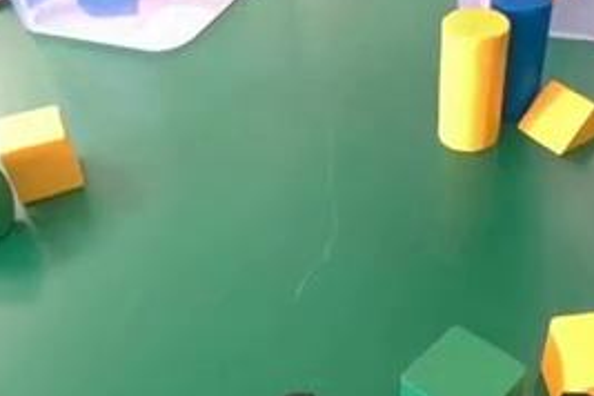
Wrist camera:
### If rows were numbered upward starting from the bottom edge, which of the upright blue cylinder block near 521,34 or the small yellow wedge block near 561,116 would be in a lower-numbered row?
the small yellow wedge block

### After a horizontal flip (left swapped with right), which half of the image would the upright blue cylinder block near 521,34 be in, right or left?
left

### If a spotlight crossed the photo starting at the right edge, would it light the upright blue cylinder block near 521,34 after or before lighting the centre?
before

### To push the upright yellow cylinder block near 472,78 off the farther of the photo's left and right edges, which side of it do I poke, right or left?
right

